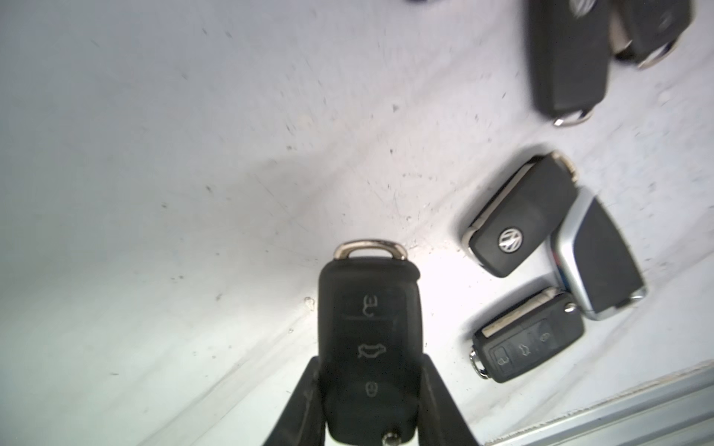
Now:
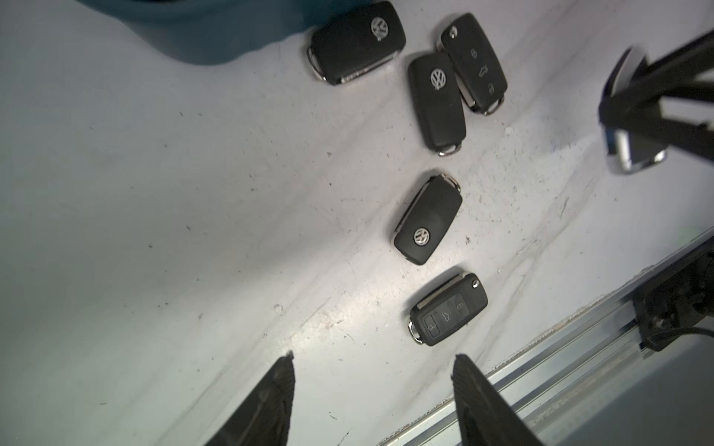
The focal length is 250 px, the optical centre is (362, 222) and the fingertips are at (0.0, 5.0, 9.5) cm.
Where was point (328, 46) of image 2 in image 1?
out of view
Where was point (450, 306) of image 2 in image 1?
[530, 336]
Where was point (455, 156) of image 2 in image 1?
[575, 129]
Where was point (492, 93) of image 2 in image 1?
[663, 30]
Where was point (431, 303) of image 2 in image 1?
[505, 330]
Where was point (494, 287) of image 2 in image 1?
[592, 316]
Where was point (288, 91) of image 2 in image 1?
[349, 8]
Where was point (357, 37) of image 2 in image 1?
out of view
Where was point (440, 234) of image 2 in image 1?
[537, 239]
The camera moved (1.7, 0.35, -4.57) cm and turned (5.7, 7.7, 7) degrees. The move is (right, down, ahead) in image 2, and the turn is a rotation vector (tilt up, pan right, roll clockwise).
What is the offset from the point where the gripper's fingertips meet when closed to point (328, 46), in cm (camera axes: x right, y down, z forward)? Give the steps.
Match in image 1: out of view, so can't triangulate
Depth: about 15.9 cm
Right of the camera: about -2.2 cm
Down from the camera: about -10.5 cm
From the fingertips = (right, down, depth) - fingertips = (-2.2, -10.5, 15.9) - (0.0, 5.0, 9.5) = (-2.2, -15.5, 6.4) cm
Between the fingers? no
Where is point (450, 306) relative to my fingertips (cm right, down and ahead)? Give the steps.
Match in image 1: (530, 336)
Lens distortion: small
Corrected for the turn = (530, 336) rotated by (-5.7, -7.7, -7) degrees = (504, 338)
Parallax in x = 504 - 450 = 54 px
Pixels from centre = 504 - 362 = 142 px
Depth = (focal length * move right - pixels from centre * move ahead) / parallax = (250 * 1.7 - 142 * (-4.57)) / 54 = (425 - (-648.94)) / 54 = 1073.94 / 54 = 19.9 cm
Right of the camera: about 6.9 cm
Down from the camera: about 6.2 cm
From the fingertips = (right, down, depth) - fingertips = (6.9, 6.2, 19.9) - (0.0, 5.0, 9.5) = (6.9, 1.2, 10.4) cm
Between the fingers? no
